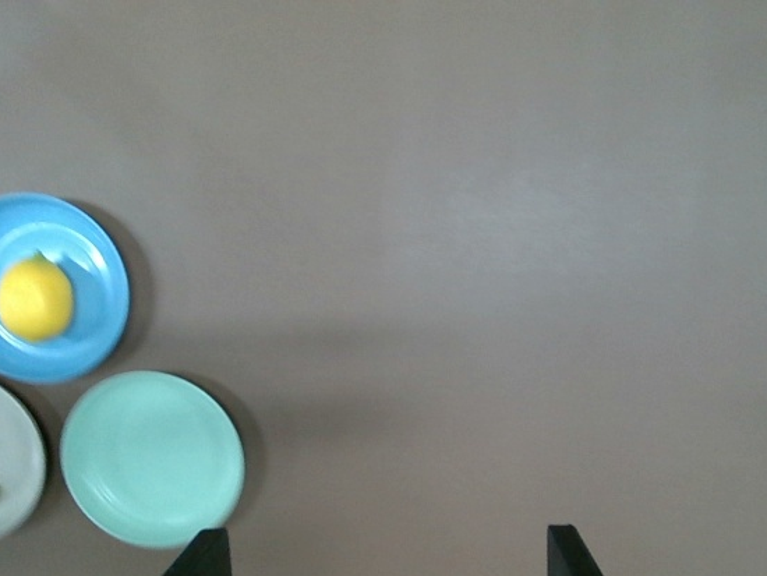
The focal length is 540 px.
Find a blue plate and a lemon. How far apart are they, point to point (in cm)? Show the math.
Blue plate: pixel (96, 265), depth ≈ 57.3 cm
Lemon: pixel (34, 300), depth ≈ 52.8 cm
Offset in the image plane ≈ 5.3 cm
Depth offset = 57.3 - 52.8 = 4.5 cm
Straight-line distance = √(offset in the image plane² + depth offset²) = √(5.3² + 4.5²) = 7.0 cm
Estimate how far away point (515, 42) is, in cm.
54.9
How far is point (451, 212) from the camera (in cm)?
57.2
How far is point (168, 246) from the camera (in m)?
0.580
